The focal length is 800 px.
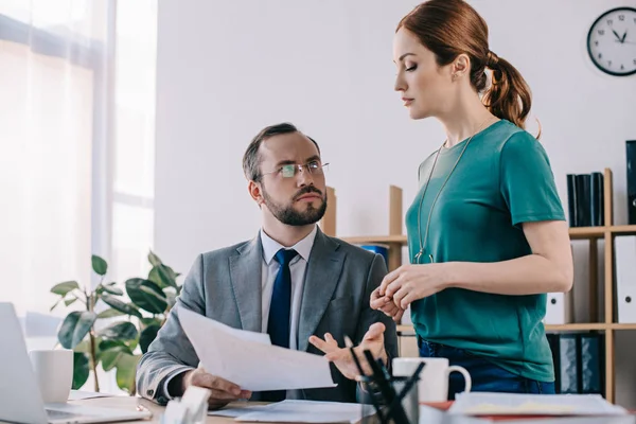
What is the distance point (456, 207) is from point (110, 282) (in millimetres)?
2883

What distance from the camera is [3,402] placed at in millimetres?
1412

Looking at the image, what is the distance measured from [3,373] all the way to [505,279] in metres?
0.88

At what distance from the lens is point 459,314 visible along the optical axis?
1474 millimetres

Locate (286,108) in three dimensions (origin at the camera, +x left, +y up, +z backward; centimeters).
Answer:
(16, 52, -401)

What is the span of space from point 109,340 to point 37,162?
36.0 inches

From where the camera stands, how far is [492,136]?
59.7 inches

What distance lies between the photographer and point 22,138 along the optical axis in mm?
3711

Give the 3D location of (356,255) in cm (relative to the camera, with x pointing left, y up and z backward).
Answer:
(-10, -11, -200)

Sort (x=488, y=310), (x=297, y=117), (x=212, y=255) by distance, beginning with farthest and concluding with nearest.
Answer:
(x=297, y=117)
(x=212, y=255)
(x=488, y=310)

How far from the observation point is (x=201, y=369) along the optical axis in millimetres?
1604

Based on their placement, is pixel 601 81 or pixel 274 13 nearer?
pixel 601 81

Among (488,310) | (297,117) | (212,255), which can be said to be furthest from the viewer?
(297,117)

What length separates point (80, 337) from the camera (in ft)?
11.1

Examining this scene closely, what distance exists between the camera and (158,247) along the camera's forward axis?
13.7 ft

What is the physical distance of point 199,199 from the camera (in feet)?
13.5

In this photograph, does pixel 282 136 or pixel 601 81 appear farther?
pixel 601 81

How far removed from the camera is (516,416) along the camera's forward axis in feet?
2.93

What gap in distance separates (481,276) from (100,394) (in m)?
1.00

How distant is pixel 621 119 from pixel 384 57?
3.70ft

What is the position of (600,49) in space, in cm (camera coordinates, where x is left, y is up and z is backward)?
(-124, 71, -350)

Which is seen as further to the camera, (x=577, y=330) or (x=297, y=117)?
(x=297, y=117)

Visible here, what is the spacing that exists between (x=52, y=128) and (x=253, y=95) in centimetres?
100
